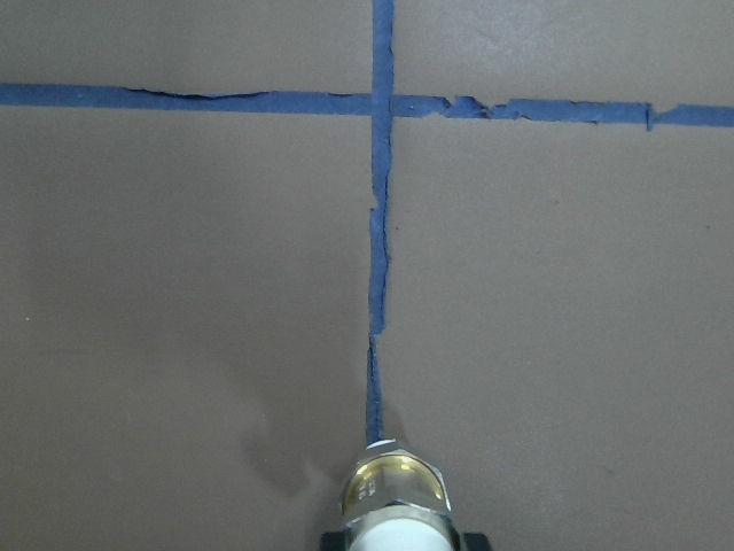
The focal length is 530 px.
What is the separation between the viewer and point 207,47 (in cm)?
24.1

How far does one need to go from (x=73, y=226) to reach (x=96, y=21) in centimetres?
9.3

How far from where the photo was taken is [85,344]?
0.237 meters

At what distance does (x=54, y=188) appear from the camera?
23.7 centimetres

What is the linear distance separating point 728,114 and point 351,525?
0.248 meters

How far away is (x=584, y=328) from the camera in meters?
0.246

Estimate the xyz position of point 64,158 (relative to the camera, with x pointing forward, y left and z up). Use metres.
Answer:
(0.237, 0.135, 0.053)

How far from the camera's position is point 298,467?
0.240 m

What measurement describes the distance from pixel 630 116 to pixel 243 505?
251 mm

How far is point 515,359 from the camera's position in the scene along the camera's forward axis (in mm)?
244

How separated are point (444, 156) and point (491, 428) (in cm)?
12.6

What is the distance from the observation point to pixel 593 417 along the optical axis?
246 millimetres

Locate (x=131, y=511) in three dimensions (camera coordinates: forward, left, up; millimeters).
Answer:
(236, 105, -103)

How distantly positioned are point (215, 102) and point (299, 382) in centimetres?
13.2

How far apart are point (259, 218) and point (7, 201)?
0.367ft

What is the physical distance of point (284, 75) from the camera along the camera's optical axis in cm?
24.2

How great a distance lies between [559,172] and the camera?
0.246 meters

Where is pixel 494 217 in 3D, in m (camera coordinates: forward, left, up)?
(0.245, -0.058, 0.028)
